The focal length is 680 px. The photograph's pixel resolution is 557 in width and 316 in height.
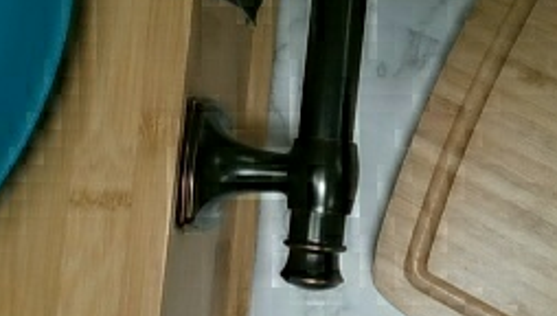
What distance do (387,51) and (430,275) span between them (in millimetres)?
114

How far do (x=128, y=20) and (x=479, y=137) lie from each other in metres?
0.172

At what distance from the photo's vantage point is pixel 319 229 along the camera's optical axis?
254 mm

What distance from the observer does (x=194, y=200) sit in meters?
0.250

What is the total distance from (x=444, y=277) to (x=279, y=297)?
86 mm

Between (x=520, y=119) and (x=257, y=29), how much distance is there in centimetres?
13.4

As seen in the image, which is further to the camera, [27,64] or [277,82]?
[277,82]

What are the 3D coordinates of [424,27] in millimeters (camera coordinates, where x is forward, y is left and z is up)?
(341, -74, 66)

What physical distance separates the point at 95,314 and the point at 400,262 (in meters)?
0.151

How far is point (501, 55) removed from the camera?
316mm

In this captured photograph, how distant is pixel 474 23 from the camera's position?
0.319m

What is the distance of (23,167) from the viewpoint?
0.238m

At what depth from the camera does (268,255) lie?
35.2 centimetres

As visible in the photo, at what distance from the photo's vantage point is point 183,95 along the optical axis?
227 mm

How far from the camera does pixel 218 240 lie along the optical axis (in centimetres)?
30.5

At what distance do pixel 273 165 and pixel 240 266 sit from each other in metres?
0.093

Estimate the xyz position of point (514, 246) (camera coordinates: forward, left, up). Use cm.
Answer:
(31.2, -10.9, -4.1)

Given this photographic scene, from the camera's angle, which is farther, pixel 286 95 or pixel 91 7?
pixel 286 95

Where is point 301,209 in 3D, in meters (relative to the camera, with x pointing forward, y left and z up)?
(0.256, -0.009, -0.020)

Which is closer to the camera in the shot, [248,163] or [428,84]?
[248,163]

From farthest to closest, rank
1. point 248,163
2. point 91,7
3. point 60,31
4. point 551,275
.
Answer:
1. point 551,275
2. point 248,163
3. point 91,7
4. point 60,31

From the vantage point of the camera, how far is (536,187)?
0.311 m

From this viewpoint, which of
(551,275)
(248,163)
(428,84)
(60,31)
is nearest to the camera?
(60,31)
